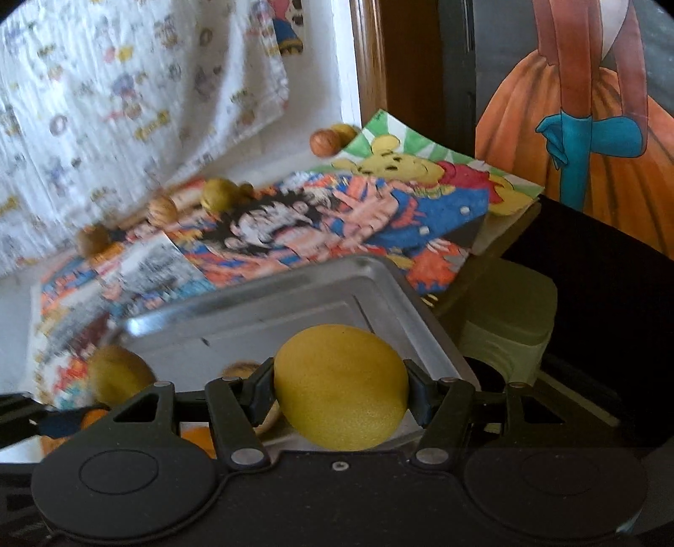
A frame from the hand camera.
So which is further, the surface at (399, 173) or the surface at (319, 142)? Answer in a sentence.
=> Of the surface at (399, 173) and the surface at (319, 142), the more distant from the viewpoint is the surface at (319, 142).
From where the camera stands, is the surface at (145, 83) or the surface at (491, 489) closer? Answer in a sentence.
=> Of the surface at (145, 83) and the surface at (491, 489), the one in front from the camera's view is the surface at (491, 489).
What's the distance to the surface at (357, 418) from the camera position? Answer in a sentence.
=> The surface at (357, 418) lies at roughly 4.1 inches from the camera.
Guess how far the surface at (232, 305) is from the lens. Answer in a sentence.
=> The camera sees the surface at (232, 305) at a depth of 11.4 inches.
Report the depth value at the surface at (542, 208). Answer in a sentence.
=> Relative to the camera, the surface at (542, 208) sits at a depth of 24.9 inches.
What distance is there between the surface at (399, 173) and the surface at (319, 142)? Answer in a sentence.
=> The estimated distance from the surface at (319, 142) to the surface at (399, 173) is 7.8 inches.
